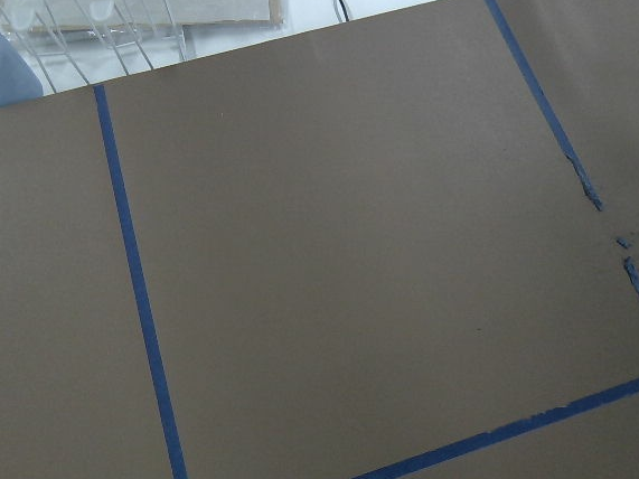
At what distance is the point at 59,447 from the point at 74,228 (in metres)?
0.176

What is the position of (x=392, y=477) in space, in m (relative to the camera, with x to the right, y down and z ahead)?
(0.055, 0.180, 0.397)

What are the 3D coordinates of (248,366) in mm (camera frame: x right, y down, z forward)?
(-57, 102, 417)

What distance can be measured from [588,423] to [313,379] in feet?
0.713

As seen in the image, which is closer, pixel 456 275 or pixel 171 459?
pixel 171 459

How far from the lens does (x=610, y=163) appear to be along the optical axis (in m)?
0.485

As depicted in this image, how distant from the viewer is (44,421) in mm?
397

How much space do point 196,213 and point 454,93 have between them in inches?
10.61

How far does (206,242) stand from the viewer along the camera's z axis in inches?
17.59

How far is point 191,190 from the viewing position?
460 millimetres

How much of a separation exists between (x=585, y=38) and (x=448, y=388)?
0.377 m

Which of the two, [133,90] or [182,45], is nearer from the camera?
[133,90]

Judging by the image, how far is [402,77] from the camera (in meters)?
0.505

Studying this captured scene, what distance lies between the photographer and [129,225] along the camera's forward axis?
0.449 m

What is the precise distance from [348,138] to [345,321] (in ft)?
0.557

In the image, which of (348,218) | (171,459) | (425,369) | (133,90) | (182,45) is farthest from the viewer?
(182,45)

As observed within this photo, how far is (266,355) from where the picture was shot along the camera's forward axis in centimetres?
42.0

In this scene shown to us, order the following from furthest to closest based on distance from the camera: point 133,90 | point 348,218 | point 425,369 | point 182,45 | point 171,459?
point 182,45, point 133,90, point 348,218, point 425,369, point 171,459

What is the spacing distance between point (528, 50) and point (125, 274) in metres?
0.438

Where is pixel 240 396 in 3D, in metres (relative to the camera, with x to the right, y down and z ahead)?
(-0.063, 0.124, 0.410)

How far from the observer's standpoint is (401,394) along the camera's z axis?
1.363 feet

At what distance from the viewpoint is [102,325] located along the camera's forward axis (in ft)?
1.383

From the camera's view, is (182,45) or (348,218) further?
(182,45)
